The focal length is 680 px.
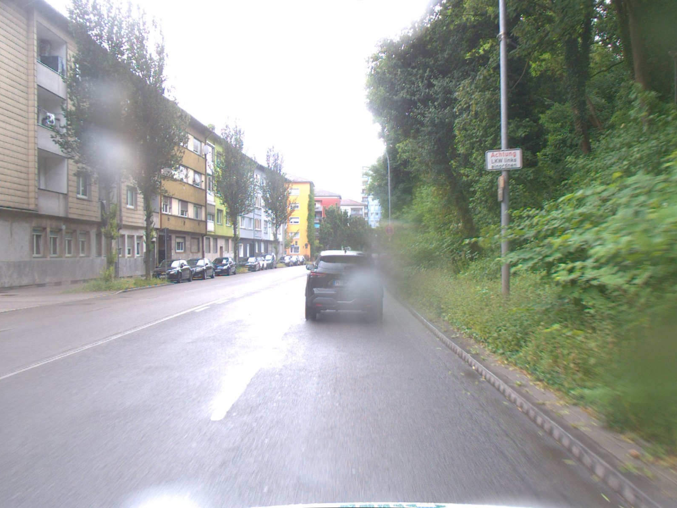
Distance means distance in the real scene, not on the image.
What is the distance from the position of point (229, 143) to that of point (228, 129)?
1226 mm

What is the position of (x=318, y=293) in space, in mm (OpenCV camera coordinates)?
(-437, 826, 14943)

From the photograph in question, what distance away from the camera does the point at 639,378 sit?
504cm

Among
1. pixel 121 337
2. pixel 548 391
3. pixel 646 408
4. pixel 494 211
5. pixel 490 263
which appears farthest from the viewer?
pixel 490 263

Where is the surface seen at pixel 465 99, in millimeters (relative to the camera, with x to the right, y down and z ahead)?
(4053, -4710, 21752)

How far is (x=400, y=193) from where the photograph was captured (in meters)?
58.1

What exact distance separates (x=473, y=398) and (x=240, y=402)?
2.54 meters

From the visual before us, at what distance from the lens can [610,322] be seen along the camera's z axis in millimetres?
6820

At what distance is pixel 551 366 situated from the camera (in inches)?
301

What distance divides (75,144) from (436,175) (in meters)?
17.0

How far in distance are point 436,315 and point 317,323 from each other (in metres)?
2.70

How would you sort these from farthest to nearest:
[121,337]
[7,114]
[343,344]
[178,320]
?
[7,114]
[178,320]
[121,337]
[343,344]

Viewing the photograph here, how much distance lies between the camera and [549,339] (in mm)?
8411

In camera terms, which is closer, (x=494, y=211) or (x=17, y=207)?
(x=494, y=211)

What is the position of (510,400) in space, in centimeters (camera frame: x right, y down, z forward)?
(190, 154, 752)

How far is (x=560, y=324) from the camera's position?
328 inches

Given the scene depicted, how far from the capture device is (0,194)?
1175 inches

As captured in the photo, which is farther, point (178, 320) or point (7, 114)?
point (7, 114)

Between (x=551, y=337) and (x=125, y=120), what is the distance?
111 ft

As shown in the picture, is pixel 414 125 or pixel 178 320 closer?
pixel 178 320

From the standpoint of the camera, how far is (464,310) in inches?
500

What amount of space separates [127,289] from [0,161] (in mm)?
7526

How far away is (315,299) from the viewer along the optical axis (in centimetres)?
1495
